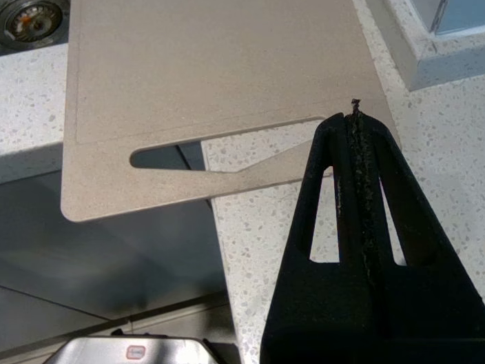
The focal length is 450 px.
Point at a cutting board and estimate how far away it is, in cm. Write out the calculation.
Pixel: (219, 47)
Opposite edges: (68, 57), (370, 57)
Size in the image = 370 - 68 = 302 px
True size ≈ 24.9 cm
Distance = focal length * true size / size in the image = 450 * 24.9 / 302 = 37.1 cm
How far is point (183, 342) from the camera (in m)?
0.811
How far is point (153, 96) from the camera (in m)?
0.349
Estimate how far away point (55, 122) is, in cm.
34.4
